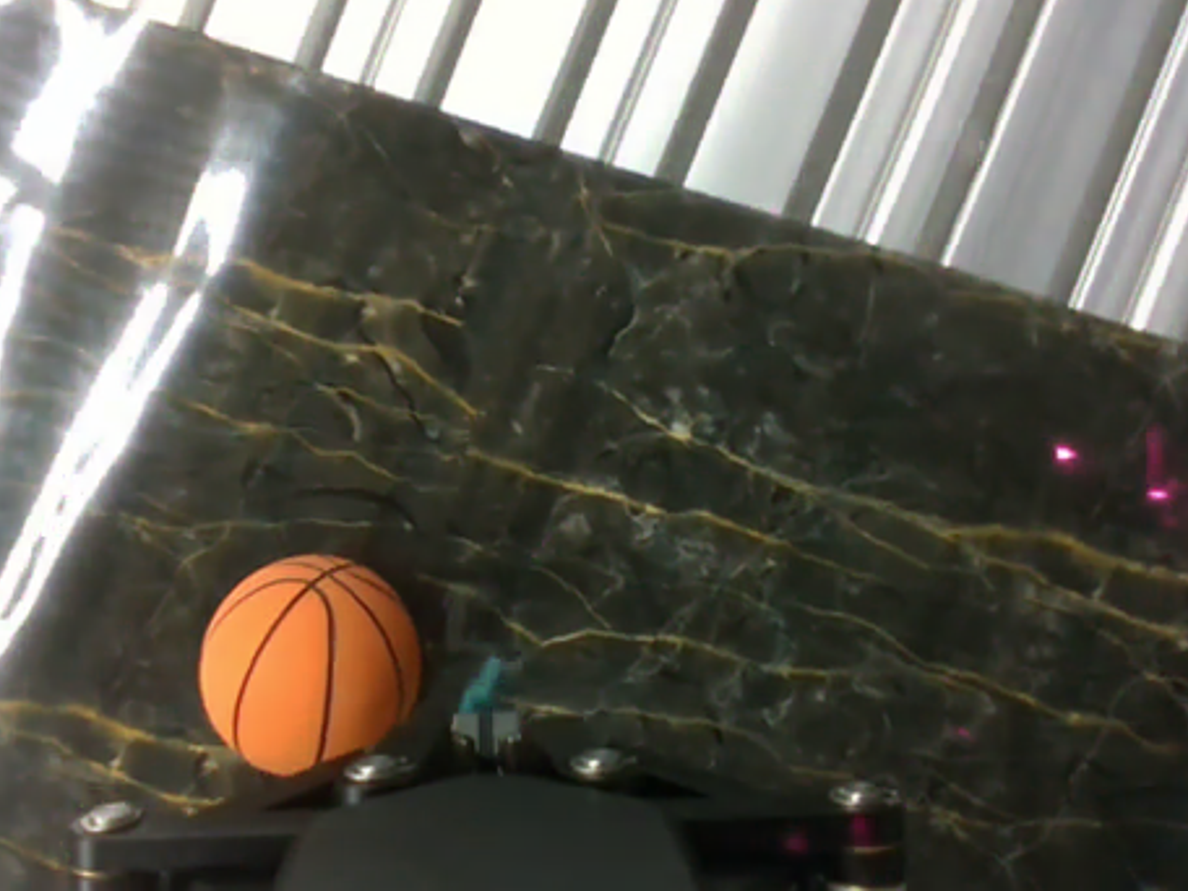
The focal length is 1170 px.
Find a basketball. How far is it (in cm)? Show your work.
Position in the image: (311, 642)
Edges: (201, 699), (411, 620)
Span in pixels = √((411 - 201)² + (699 - 620)²) = 224 px
Actual span ≈ 5.8 cm
Distance = focal length × actual span / span in pixels = 1170 × 5.8 / 224 = 30.3 cm
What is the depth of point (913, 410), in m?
0.351
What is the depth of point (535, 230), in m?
0.362
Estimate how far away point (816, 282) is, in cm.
35.6
